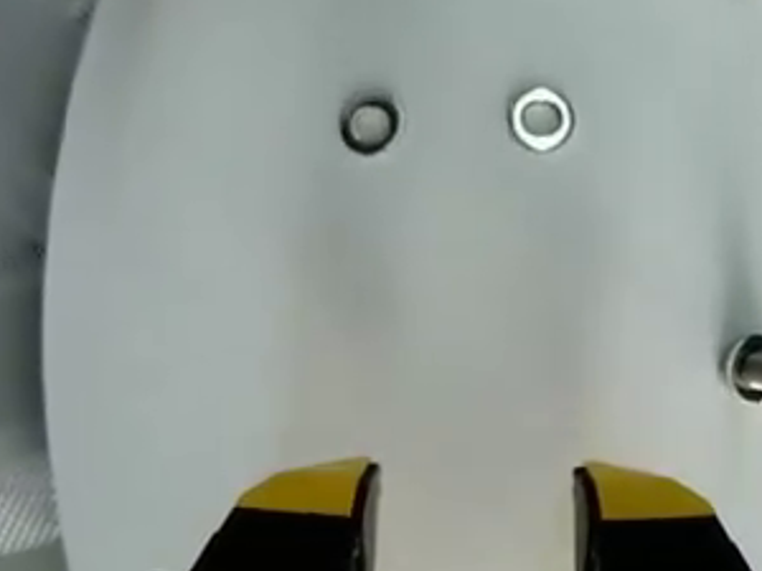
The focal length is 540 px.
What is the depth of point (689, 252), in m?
0.142
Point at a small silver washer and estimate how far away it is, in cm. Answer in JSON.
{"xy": [542, 115], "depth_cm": 15.3}
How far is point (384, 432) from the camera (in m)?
0.141
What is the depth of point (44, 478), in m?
0.210
